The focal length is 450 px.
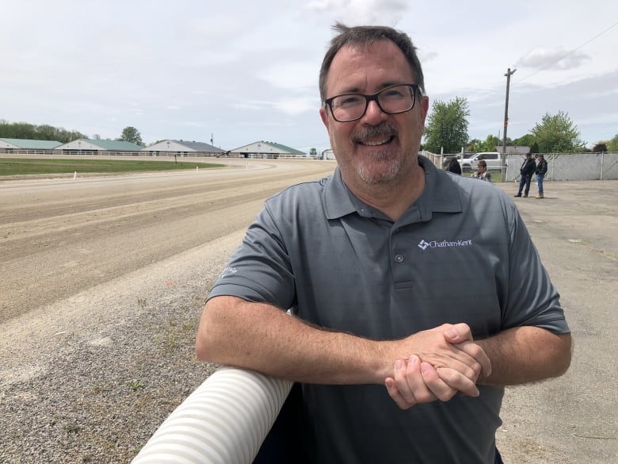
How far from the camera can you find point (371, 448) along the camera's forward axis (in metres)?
1.83

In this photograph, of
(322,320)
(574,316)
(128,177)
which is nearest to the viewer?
(322,320)

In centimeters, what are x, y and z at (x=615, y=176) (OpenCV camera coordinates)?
(2002, -363, 2952)

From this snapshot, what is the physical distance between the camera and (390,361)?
1579mm

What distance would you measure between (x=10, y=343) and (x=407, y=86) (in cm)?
463

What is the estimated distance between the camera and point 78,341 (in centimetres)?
448

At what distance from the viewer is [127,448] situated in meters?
2.88

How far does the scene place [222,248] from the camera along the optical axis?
8.94 meters

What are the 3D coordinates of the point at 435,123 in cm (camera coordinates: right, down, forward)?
(2106, -1809, 7525)

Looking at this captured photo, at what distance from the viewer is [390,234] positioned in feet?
6.25

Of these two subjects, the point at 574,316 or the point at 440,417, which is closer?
the point at 440,417

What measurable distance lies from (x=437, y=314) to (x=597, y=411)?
2.43 m

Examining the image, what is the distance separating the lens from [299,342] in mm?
1590

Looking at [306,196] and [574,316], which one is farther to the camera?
[574,316]

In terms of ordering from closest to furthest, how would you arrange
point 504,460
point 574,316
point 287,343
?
1. point 287,343
2. point 504,460
3. point 574,316

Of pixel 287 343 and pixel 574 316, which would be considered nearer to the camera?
pixel 287 343

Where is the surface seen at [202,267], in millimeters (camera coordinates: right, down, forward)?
(-1744, 583, 7387)

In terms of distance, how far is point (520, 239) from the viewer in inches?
75.7

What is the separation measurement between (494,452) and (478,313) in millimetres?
755

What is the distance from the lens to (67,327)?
4902 millimetres

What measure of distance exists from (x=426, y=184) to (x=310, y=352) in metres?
0.97

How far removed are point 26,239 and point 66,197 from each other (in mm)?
8388

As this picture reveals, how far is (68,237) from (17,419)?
7.78m
